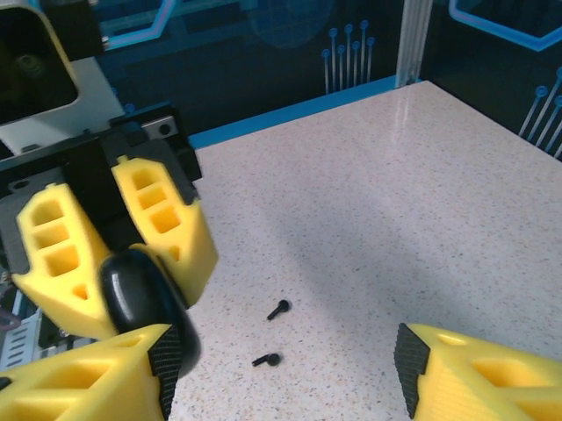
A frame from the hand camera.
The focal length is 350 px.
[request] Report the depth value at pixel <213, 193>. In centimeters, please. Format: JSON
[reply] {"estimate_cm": 61}
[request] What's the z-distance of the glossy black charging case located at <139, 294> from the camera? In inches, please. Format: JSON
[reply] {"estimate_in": 4}
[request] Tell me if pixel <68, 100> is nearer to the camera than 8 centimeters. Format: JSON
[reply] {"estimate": false}
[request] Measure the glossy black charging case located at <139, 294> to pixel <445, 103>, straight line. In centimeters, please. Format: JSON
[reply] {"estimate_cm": 78}
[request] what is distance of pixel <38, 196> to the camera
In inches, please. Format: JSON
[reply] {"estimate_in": 5}
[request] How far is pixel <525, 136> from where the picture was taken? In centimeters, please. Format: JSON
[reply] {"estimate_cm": 61}
